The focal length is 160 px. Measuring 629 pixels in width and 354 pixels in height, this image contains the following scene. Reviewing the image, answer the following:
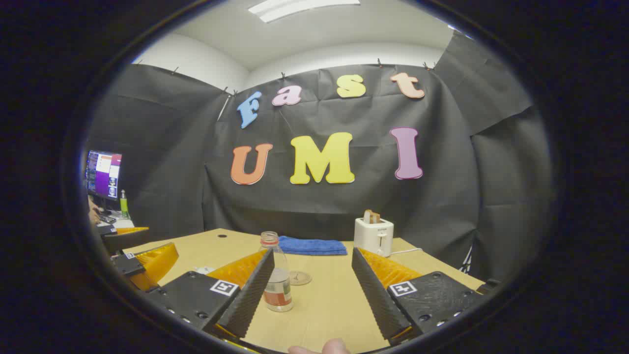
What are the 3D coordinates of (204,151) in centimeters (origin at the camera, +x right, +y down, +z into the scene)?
(-97.3, -29.1, 110.6)

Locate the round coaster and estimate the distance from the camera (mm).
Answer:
[299, 278], 394 mm

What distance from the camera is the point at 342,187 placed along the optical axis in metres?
0.776

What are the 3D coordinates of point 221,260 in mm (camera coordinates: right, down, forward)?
(-359, 343, 446)

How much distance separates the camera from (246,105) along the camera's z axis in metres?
1.173

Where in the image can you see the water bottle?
(276, 274)

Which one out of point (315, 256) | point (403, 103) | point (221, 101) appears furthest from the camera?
point (221, 101)

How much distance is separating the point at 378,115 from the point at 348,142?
0.909ft

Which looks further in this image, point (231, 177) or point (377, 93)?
point (231, 177)

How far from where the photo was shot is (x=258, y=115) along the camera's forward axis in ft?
3.569

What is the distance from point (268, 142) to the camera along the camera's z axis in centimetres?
98.9

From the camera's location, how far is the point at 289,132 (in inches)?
37.12

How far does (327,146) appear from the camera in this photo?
0.843m

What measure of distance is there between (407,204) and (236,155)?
115.9cm

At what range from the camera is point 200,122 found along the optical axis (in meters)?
1.056

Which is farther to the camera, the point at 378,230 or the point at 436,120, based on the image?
the point at 436,120

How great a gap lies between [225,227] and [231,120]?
1028 mm

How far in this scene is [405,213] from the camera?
68.0cm

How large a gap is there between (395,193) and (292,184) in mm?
544
